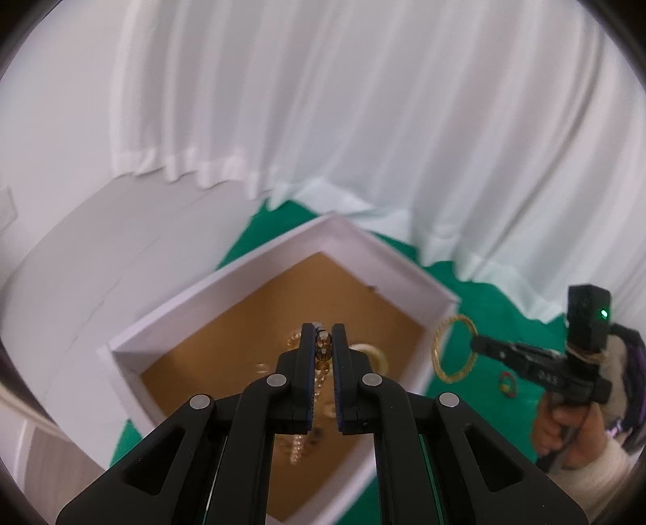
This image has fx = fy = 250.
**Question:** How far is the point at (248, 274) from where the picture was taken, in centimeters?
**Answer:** about 38.4cm

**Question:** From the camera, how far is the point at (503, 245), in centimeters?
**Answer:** about 56.0cm

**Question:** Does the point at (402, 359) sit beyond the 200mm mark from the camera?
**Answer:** yes

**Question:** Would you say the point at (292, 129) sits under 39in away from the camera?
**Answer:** yes

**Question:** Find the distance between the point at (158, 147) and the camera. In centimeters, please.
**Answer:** about 60.1cm

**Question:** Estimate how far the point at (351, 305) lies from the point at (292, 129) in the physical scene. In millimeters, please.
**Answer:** about 412mm

